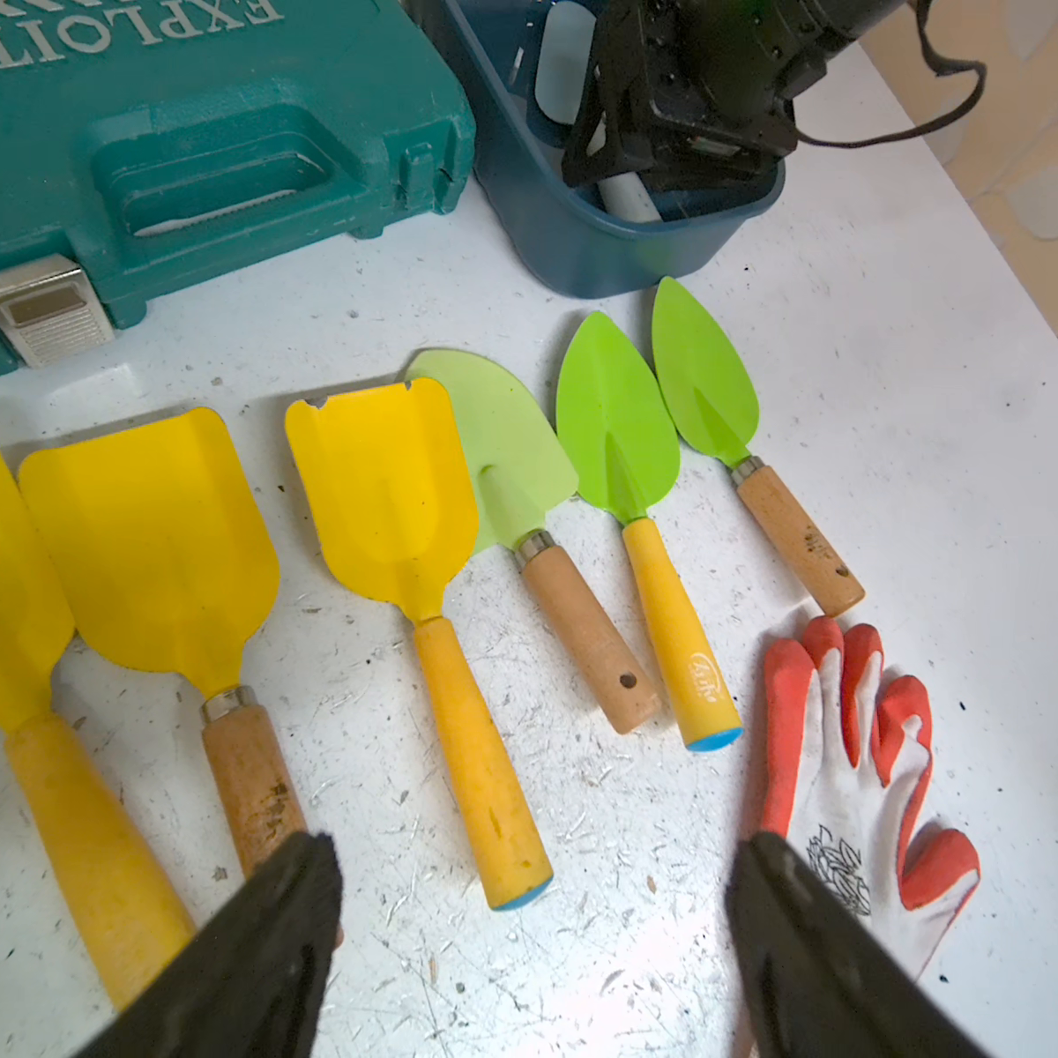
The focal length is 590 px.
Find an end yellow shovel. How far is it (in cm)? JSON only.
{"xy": [376, 446], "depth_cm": 25.9}
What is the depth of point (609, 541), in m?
0.300
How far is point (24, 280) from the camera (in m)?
0.203
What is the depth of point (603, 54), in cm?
29.3
